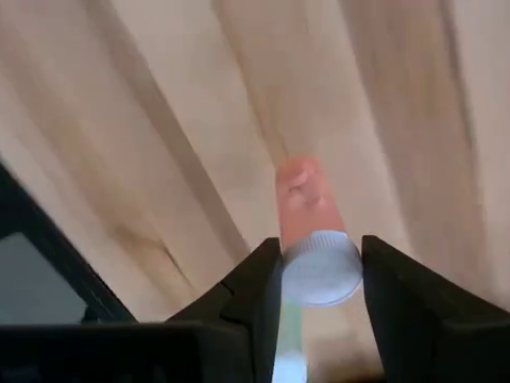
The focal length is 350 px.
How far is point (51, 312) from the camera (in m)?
0.23
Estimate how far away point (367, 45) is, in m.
0.15
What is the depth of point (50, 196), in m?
0.19
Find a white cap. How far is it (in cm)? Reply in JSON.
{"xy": [323, 265], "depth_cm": 10.1}
